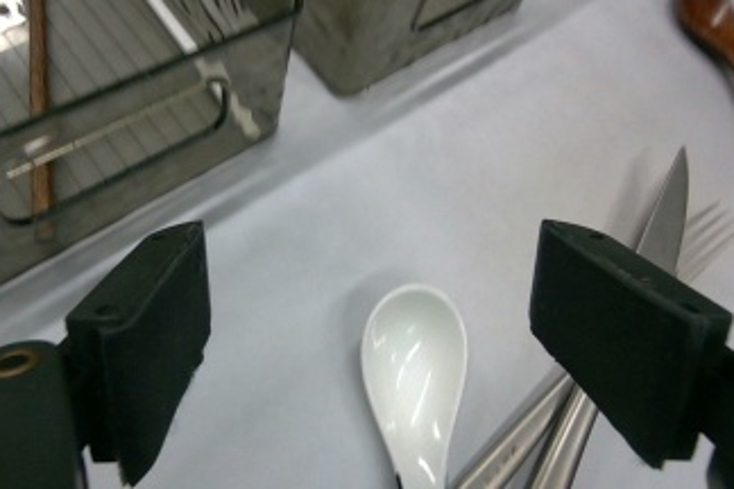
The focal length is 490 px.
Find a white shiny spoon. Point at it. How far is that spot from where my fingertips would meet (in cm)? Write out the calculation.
Where the fingertips would meet: at (374, 250), depth ≈ 11.4 cm
White shiny spoon: at (415, 336), depth ≈ 20.6 cm
Ahead = object depth − fingertip depth = 20.6 − 11.4 = 9.2 cm
Right of the fingertips ≈ 2.5 cm
Down from the fingertips ≈ 4.2 cm
Total distance = √(ahead² + right² + down²) = √(9.2² + 2.5² + 4.2²) = 10.4 cm
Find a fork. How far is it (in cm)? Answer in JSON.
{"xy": [712, 222], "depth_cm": 26.1}
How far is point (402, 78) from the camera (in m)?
0.265
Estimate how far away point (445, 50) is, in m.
0.279
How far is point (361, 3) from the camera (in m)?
0.198
